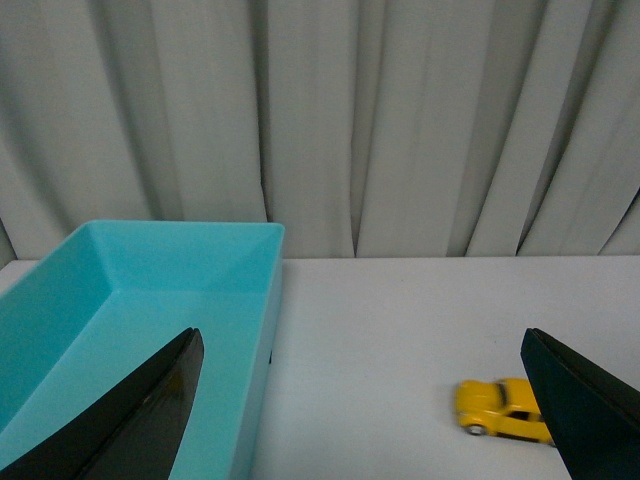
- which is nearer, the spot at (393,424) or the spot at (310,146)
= spot at (393,424)
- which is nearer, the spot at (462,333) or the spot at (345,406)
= spot at (345,406)
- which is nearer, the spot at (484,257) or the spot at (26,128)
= spot at (26,128)
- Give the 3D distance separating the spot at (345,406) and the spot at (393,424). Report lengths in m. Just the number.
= 0.046
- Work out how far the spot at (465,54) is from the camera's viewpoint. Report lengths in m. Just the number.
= 0.423
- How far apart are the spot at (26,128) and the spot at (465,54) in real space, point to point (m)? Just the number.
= 0.516
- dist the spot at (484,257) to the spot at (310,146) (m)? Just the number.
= 0.308
